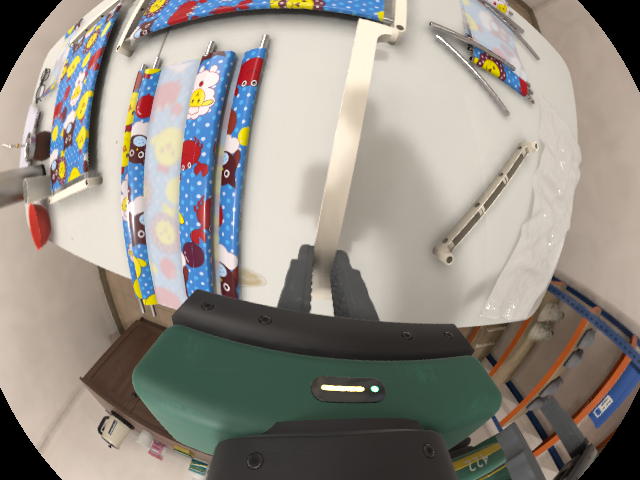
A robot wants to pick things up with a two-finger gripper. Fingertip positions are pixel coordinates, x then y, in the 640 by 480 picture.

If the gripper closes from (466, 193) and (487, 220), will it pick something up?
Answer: Yes

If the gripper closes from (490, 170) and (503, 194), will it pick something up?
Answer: Yes

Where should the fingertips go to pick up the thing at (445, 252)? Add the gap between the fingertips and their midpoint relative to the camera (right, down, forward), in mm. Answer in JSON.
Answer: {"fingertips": [[484, 178], [495, 203]], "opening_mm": 45, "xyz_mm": [253, -72, 239]}

